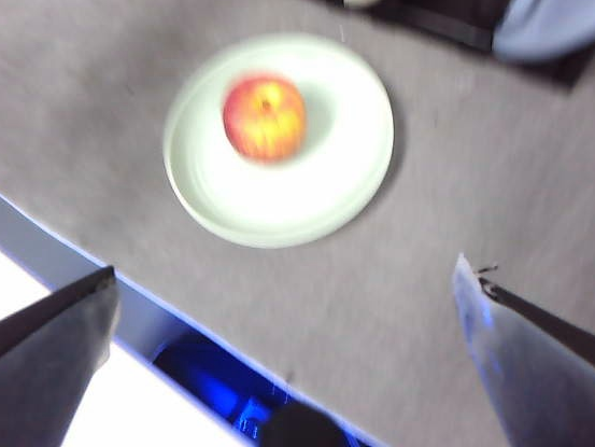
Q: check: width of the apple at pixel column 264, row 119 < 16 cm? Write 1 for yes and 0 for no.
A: 1
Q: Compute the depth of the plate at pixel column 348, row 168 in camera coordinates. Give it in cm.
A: About 41.4 cm
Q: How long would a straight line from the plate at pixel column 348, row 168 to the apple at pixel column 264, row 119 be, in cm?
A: About 8.8 cm
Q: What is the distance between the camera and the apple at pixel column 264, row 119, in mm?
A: About 375 mm
